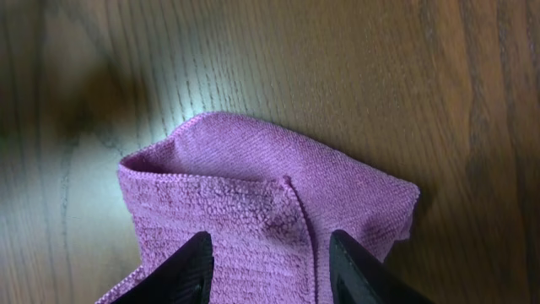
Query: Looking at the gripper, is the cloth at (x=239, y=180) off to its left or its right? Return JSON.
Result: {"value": "left"}
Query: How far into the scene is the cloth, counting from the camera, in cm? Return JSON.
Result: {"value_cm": 14.7}
